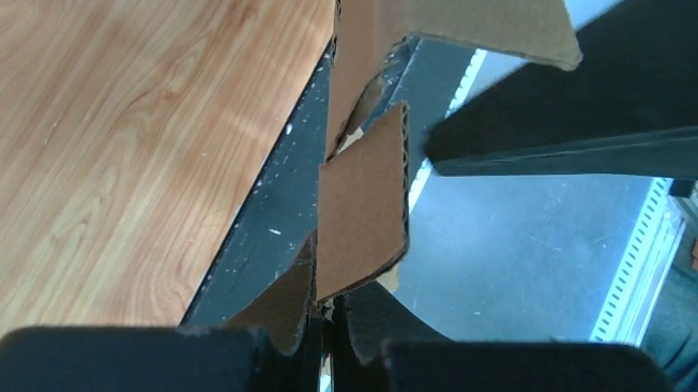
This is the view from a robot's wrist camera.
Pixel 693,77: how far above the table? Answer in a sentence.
Measured up from the table, pixel 693,77 is at 10.1 inches.
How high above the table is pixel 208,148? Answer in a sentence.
Pixel 208,148 is 0.0 inches above the table.
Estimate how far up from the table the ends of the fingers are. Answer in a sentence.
The tool tip's height over the table is 6.5 inches.
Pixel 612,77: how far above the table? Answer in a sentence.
Pixel 612,77 is 9.5 inches above the table.
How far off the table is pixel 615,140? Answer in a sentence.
Relative to the table, the height of pixel 615,140 is 9.8 inches.
